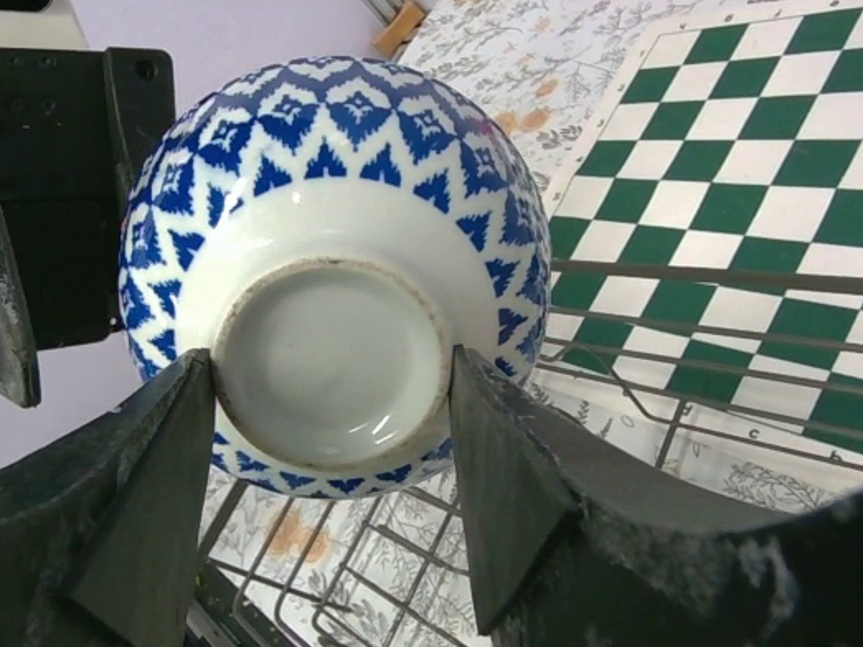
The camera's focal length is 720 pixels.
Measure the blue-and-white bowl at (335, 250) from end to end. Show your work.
Physical size ≈ 10.5 cm
Edge pixels: (334, 58), (334, 497)
Size in pixels = 497 − 58 = 439 px
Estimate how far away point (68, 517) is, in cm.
6.9
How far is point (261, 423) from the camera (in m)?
0.149
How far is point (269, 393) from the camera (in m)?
0.148
